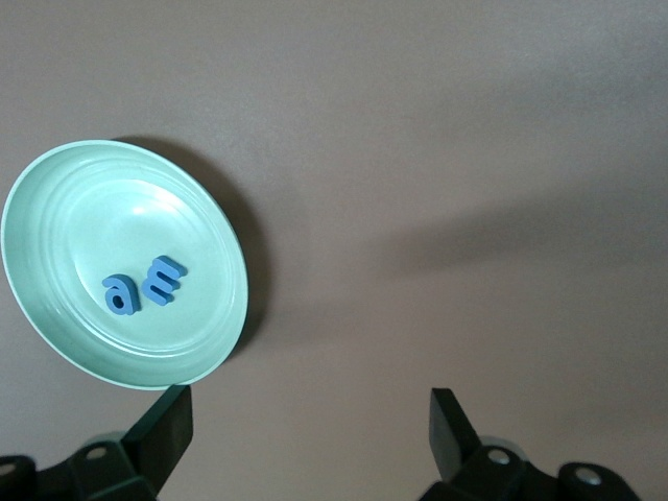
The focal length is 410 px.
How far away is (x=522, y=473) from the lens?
0.099 metres

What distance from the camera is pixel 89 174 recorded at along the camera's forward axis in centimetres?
30.0

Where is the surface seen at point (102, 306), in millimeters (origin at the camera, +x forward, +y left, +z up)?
(340, 198, -43)

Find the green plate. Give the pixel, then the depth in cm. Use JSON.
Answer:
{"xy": [82, 209], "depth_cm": 31.4}

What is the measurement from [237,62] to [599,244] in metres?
0.273

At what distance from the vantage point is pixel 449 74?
0.253 metres

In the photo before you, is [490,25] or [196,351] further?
[196,351]

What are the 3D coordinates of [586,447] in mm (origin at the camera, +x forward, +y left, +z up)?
(320, -199, -154)

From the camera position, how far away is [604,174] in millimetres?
258

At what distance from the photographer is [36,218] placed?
314 mm

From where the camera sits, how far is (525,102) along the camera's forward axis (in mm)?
252

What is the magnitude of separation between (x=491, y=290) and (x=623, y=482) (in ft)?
0.666

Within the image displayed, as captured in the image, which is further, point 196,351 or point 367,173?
point 196,351

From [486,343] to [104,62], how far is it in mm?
344

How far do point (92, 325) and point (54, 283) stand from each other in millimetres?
45

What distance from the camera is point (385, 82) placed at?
26.0 centimetres

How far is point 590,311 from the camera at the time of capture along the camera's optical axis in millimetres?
286

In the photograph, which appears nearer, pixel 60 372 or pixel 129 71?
pixel 129 71
